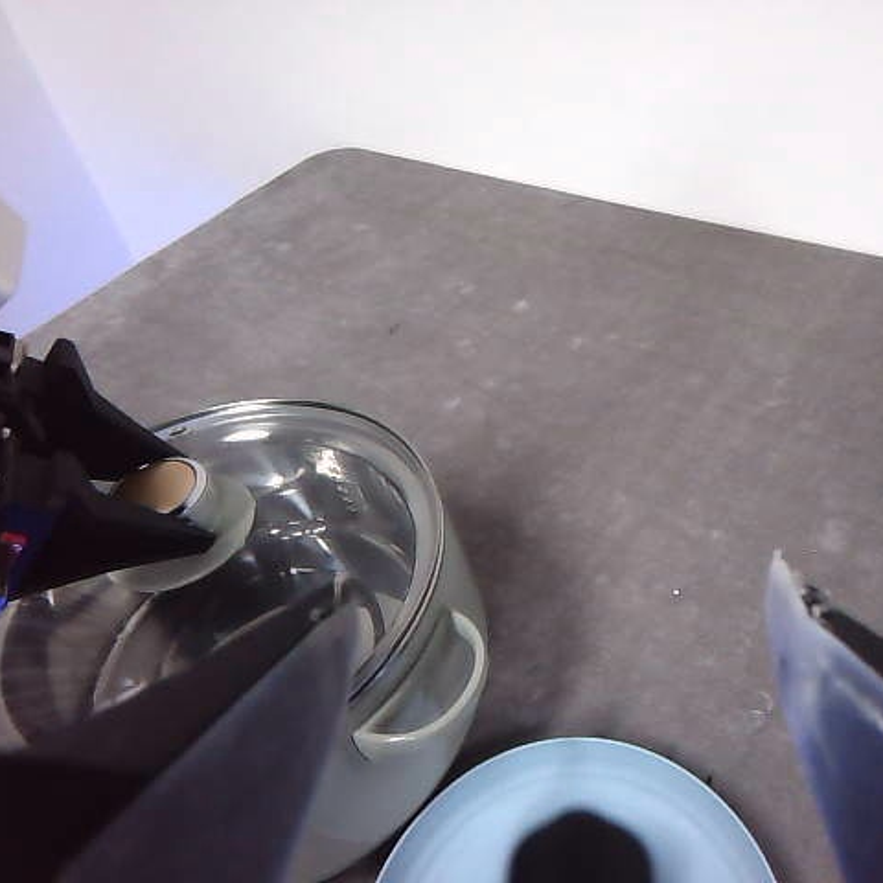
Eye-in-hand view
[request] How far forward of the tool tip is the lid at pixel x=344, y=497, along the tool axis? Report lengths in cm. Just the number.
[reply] 33.6
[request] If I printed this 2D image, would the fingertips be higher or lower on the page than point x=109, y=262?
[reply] lower
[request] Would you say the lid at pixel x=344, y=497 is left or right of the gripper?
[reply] left
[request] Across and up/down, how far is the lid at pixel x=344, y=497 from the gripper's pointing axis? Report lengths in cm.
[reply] left 13.2; down 14.0
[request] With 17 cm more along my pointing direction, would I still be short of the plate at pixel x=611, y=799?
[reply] yes
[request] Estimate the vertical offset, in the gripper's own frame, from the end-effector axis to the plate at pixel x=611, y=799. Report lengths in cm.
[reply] down 26.3
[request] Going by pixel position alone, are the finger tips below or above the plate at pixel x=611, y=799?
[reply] above
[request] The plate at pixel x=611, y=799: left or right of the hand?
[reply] right
